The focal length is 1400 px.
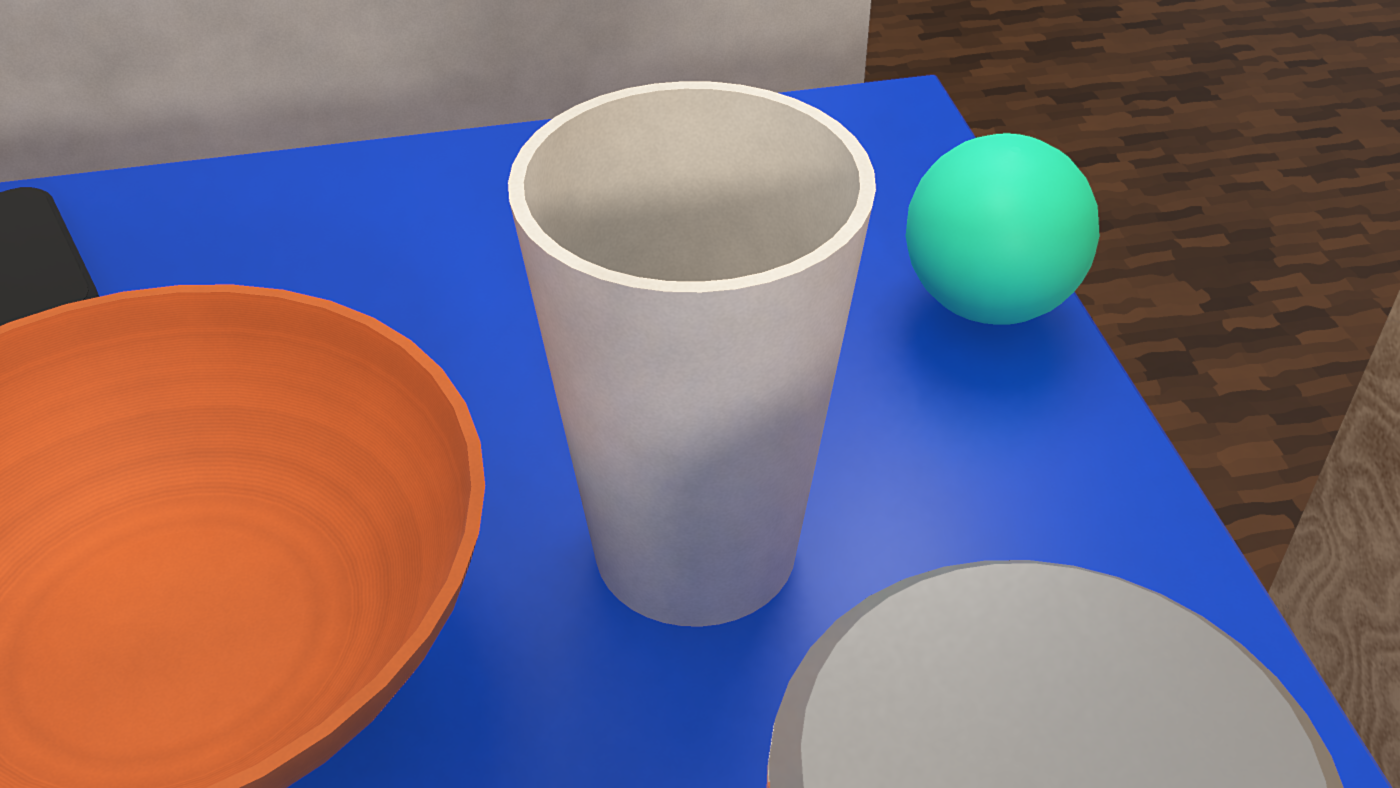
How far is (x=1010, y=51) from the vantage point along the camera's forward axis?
6.480ft

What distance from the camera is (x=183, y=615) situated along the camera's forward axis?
12.93 inches

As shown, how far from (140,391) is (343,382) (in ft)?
0.176

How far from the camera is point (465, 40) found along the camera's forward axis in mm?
586

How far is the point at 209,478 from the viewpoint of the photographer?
356 mm

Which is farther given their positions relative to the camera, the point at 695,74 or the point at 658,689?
the point at 695,74

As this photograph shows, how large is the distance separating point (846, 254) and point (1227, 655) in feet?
0.340

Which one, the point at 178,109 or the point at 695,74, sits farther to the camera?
the point at 695,74

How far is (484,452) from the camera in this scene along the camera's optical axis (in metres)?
0.373

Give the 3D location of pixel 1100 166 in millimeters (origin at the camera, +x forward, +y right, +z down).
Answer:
(1766, 506, -287)

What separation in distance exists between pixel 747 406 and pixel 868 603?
0.263 feet

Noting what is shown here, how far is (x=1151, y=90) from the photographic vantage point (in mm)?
1898

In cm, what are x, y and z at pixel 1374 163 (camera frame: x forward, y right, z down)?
(176.8, 85.3, -29.1)

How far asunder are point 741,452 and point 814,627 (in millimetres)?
66

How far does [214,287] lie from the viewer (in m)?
0.353

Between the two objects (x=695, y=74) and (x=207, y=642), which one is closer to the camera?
(x=207, y=642)

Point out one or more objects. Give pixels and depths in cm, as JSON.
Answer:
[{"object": "ball", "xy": [1002, 229], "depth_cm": 37.3}]

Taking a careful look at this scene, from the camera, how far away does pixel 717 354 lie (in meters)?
0.260
